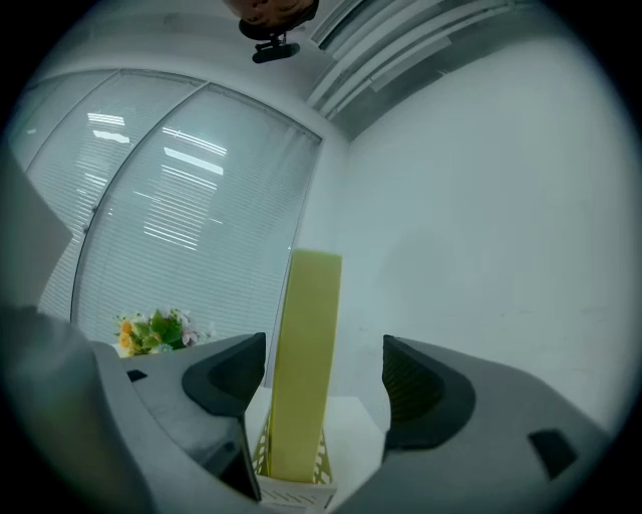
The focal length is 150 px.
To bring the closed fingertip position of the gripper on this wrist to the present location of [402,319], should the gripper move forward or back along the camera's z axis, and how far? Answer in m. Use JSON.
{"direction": "forward", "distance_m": 0.397}

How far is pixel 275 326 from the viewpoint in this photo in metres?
0.733

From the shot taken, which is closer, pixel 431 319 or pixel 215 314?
pixel 431 319

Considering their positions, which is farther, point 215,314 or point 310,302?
point 215,314

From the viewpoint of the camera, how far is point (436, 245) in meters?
0.487

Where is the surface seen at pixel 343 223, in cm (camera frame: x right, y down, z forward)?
(14.9, -23.5, 100.5)

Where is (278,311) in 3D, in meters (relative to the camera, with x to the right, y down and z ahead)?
(-0.228, 0.283, 0.758)

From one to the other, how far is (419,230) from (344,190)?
0.754 metres

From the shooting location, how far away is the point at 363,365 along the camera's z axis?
550mm

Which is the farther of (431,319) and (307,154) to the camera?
(307,154)

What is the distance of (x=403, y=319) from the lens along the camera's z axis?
500mm

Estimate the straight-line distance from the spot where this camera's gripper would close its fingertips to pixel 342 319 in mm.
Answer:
687

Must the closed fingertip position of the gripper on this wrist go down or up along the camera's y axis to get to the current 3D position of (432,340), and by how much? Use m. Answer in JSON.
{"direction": "down", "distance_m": 0.216}

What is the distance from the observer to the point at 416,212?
0.596m

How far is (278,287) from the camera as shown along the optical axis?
788 millimetres

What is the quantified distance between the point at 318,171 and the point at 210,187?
29.89 inches

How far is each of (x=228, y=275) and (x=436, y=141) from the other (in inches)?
51.27

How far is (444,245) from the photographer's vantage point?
46.2 cm

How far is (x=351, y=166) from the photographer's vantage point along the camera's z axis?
1.196 m

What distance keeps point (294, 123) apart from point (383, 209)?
3.630 ft

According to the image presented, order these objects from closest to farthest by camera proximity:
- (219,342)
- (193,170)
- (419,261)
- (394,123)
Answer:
(219,342) < (419,261) < (193,170) < (394,123)

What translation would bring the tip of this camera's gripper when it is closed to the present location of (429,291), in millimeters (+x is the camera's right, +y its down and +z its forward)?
(387, 65, 354)

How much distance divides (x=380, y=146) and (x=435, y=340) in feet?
4.169

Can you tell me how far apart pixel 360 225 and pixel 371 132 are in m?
1.058

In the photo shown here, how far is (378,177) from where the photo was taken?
0.876 meters

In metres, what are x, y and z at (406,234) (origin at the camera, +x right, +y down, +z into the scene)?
(0.374, -0.104, 0.611)

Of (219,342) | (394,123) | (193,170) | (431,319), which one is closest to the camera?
(219,342)
